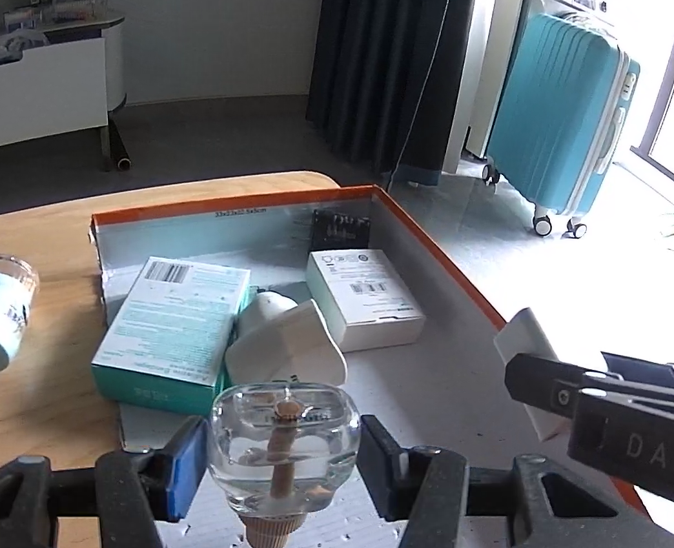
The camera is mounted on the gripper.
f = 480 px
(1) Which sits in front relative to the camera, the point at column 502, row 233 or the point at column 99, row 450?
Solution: point at column 99, row 450
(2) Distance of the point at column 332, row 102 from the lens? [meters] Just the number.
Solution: 1.48
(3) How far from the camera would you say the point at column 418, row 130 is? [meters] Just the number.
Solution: 1.28
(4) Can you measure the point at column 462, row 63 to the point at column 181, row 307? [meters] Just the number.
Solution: 1.17
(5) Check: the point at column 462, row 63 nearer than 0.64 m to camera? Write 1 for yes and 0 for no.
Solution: 0
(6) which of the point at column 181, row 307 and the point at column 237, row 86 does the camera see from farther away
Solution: point at column 237, row 86
